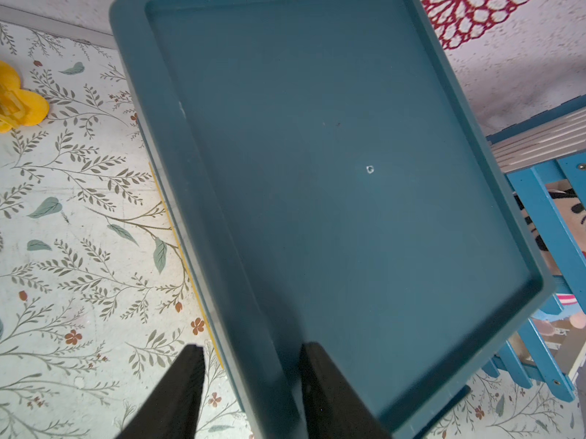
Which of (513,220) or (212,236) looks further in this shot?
(513,220)

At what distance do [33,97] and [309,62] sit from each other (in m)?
0.33

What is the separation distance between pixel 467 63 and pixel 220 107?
48.3cm

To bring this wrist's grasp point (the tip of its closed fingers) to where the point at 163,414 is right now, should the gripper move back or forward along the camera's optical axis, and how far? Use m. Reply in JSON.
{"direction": "back", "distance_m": 0.038}

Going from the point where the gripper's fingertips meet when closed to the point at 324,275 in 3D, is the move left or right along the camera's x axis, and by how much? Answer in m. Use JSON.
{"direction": "right", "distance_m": 0.027}

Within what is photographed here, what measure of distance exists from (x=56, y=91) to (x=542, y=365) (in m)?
0.70

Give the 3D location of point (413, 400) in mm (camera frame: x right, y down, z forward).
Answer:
(50, 73, 114)

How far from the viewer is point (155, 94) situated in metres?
0.09

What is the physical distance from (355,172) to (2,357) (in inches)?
13.74

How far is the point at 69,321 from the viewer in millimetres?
225

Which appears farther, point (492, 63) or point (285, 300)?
point (492, 63)

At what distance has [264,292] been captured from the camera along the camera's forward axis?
95mm

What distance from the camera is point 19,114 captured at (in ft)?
0.73

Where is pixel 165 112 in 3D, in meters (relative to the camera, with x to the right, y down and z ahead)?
(-0.049, -0.038, 0.087)

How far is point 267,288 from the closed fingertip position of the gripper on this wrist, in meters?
0.03

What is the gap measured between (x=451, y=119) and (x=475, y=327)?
0.11 meters

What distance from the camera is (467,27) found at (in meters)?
0.37

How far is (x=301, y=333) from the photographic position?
99 mm

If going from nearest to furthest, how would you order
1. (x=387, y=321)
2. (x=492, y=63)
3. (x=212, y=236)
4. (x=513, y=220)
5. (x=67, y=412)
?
1. (x=212, y=236)
2. (x=387, y=321)
3. (x=513, y=220)
4. (x=67, y=412)
5. (x=492, y=63)

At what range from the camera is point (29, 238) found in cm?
22.1

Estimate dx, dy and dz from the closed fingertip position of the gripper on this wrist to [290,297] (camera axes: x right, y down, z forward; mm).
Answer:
(12, -20, 5)

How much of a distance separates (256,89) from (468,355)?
0.16m

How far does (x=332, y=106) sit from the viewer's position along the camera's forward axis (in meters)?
0.13

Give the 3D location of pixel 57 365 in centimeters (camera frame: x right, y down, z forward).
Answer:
(-23.5, 13.8, 21.5)

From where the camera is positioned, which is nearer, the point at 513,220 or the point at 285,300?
the point at 285,300

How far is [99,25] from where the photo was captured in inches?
11.34

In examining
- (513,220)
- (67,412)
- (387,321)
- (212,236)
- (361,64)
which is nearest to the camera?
(212,236)
